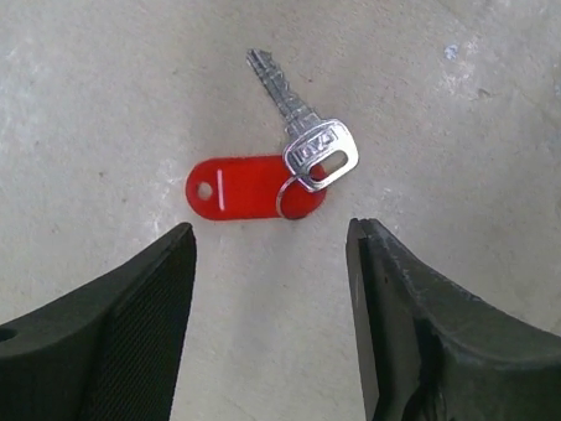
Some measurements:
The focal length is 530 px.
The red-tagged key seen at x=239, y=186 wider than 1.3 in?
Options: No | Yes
No
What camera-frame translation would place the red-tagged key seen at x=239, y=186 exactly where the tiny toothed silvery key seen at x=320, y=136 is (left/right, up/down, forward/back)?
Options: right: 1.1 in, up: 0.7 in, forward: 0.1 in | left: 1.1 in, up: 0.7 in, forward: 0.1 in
right: 1.1 in, up: 0.7 in, forward: 0.1 in
